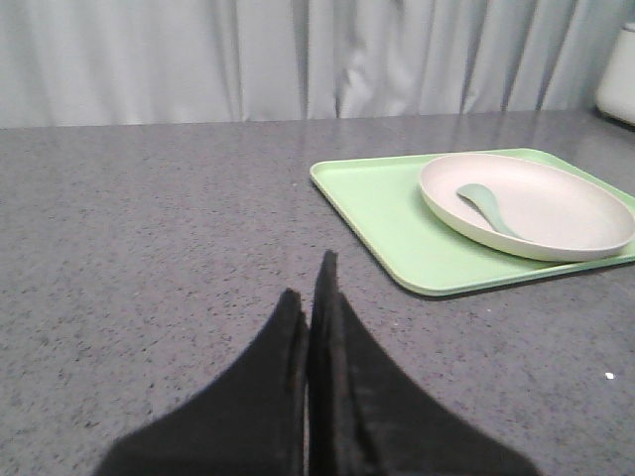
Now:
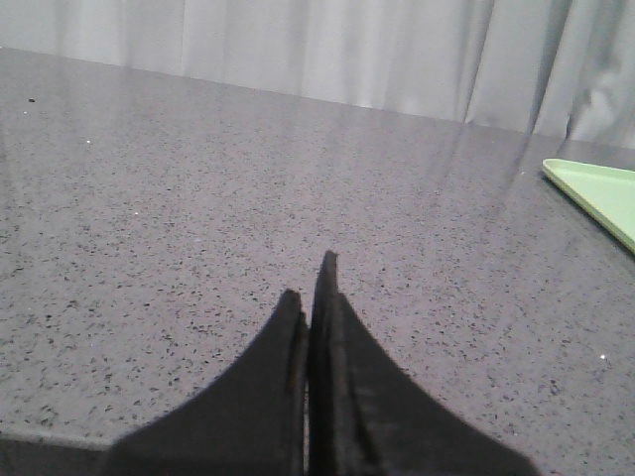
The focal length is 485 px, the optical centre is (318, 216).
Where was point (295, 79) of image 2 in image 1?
[40, 108]
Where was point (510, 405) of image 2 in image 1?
out of view
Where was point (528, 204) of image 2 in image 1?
[296, 228]
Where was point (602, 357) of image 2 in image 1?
hidden
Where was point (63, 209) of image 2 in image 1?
out of view
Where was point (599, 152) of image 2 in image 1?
[364, 128]
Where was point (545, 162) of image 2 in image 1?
[313, 168]
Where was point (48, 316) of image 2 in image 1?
out of view
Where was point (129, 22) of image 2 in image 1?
out of view
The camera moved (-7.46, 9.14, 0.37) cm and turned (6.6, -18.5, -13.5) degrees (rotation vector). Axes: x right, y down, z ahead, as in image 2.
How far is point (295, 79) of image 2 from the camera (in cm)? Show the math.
Match in image 1: (40, 108)
Lens distortion: small
Corrected for the turn = (40, 108) rotated by (-6.6, 18.5, 13.5) degrees = (245, 137)
Disparity in y = 137 - 79 = 58 px
Pixels from centre = 137 - 216 = -79 px
Depth = (focal length × move down - pixels from centre × move ahead) / disparity = (485 × 9.14 - (-79) × 0.37) / 58 = (4432.9 - (-29.23)) / 58 = 4462.13 / 58 = 76.9 cm
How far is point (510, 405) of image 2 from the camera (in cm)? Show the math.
Match in image 1: out of view, so can't triangulate
Depth ≈ 22.0 cm
